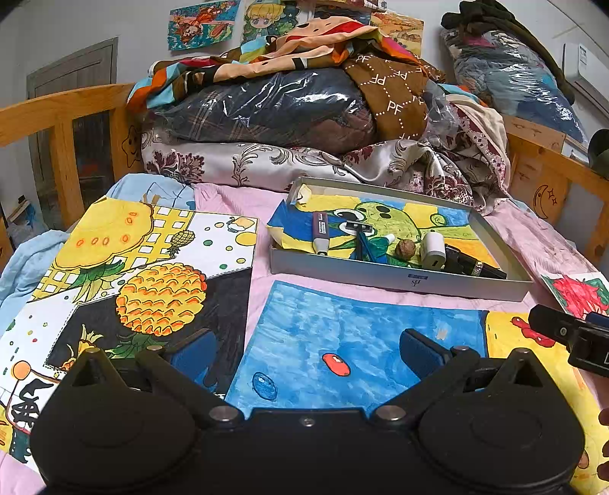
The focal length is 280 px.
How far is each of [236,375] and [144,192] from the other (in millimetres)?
345

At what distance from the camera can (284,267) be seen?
32.0 cm

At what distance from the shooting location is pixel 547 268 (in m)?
0.385

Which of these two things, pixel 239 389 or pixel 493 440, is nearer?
pixel 493 440

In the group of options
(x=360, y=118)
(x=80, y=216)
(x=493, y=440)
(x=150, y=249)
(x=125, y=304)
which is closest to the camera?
(x=493, y=440)

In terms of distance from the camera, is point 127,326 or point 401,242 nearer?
point 127,326

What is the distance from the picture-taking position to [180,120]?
477 mm

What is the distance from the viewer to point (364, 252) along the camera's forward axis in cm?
38.0

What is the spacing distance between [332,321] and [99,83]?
5.760ft

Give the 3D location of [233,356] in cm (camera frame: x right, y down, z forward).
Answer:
(-6.1, 7.6, 22.0)

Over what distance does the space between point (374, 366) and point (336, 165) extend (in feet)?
1.379

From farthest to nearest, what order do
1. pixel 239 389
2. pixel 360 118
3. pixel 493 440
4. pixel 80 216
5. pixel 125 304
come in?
pixel 360 118 > pixel 80 216 > pixel 125 304 > pixel 239 389 > pixel 493 440

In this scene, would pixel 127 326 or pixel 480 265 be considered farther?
pixel 480 265

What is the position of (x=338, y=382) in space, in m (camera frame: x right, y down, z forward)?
(0.024, 0.096, 0.215)

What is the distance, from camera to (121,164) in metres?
0.527

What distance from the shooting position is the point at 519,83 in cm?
68.2

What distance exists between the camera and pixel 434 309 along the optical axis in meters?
0.304

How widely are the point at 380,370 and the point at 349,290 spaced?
0.355ft

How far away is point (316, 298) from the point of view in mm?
296

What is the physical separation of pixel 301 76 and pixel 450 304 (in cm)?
50.6

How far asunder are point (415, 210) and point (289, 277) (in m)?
0.312

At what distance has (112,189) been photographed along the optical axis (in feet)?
1.369

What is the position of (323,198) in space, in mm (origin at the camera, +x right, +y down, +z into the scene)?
(28, -117, 509)
